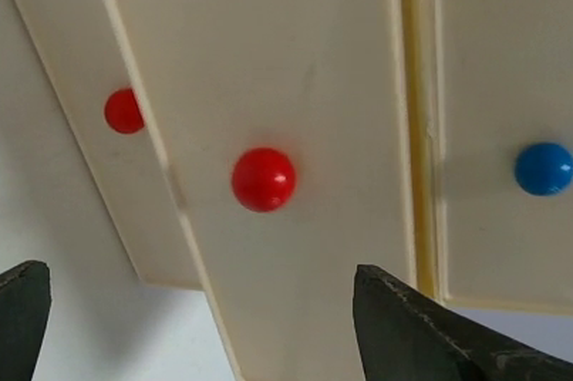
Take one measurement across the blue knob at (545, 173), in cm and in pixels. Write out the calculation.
True size ≈ 1.8 cm
Edges: (545, 142), (545, 195)
Size in pixels = 195 - 142 = 53 px
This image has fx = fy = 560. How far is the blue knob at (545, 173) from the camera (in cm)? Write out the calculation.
Distance from the camera = focal length · true size / size in pixels = 560 · 1.8 / 53 = 19.0 cm
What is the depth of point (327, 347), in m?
0.211
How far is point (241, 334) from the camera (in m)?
0.228
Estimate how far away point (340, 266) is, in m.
0.184
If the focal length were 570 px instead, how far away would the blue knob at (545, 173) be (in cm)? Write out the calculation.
Distance from the camera = focal length · true size / size in pixels = 570 · 1.8 / 53 = 19.4 cm
